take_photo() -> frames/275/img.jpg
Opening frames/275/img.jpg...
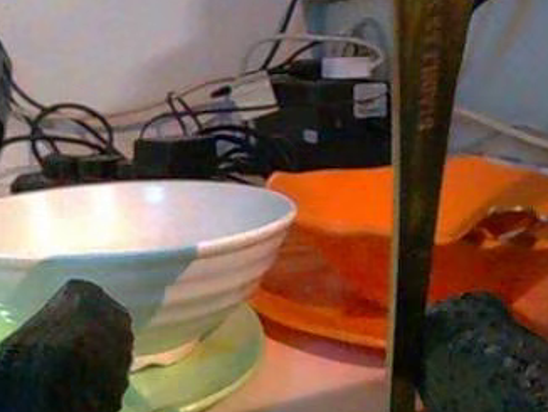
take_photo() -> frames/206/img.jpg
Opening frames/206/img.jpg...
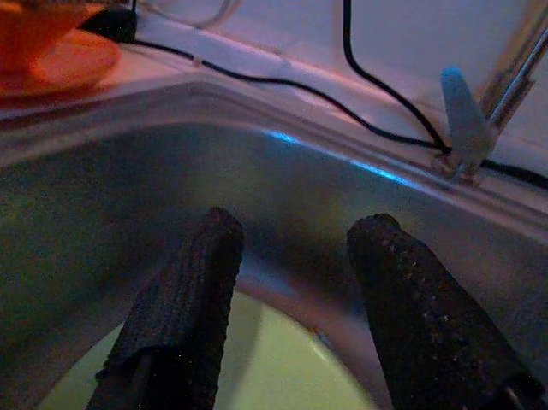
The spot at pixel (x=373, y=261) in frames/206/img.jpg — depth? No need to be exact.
8 centimetres
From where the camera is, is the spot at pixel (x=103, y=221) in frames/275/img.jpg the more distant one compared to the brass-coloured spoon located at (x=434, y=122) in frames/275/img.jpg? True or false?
true
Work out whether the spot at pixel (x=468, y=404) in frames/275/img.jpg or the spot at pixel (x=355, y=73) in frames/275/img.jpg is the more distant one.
the spot at pixel (x=355, y=73) in frames/275/img.jpg
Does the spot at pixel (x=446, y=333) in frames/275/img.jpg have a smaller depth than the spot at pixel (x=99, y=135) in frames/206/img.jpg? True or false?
true
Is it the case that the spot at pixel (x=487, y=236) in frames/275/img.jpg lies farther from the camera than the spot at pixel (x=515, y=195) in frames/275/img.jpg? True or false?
false
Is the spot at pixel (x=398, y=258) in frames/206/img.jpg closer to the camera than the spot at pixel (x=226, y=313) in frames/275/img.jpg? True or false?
true
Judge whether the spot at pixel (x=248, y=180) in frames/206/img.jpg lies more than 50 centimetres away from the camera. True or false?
false
